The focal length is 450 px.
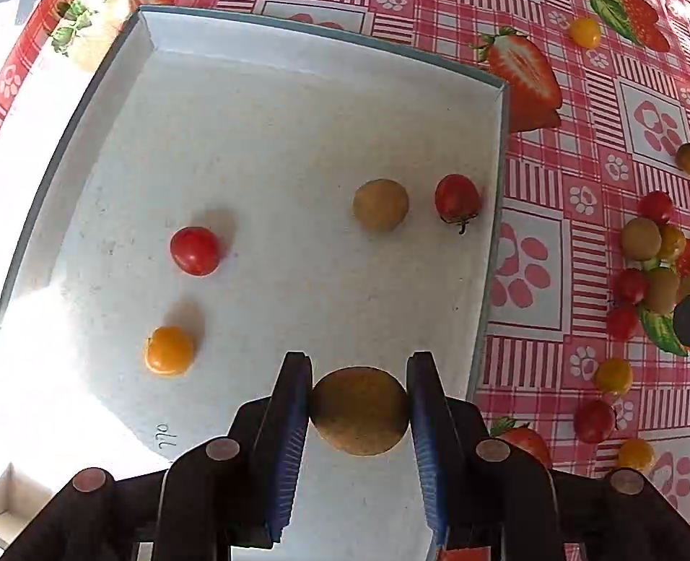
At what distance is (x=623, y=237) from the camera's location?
215 millimetres

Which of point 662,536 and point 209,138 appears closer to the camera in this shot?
point 662,536

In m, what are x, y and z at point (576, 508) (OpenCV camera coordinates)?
(0.039, 0.040, 0.062)

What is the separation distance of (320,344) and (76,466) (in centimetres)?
13.6

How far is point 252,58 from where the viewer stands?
22.4cm

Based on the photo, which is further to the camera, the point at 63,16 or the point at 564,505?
the point at 63,16

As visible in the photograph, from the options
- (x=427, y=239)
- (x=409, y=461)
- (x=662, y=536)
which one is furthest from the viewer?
(x=427, y=239)

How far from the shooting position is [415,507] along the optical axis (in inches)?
7.28

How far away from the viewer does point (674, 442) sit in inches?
7.93

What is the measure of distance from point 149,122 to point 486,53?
0.205 m

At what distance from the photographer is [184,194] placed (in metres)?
0.206

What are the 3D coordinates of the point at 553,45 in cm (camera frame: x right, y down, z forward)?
(14.3, -15.9, 25.0)

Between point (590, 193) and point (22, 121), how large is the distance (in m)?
0.326

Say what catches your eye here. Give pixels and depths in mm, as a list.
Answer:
- tan fruit (381, 206): 192 mm
- round brownish-green fruit (359, 411): 106 mm
- white tray (282, 40): 207 mm

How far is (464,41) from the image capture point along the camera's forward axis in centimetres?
24.4

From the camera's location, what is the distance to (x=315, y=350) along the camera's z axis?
196 millimetres

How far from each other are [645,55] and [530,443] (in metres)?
0.303

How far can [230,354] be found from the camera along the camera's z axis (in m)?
0.192
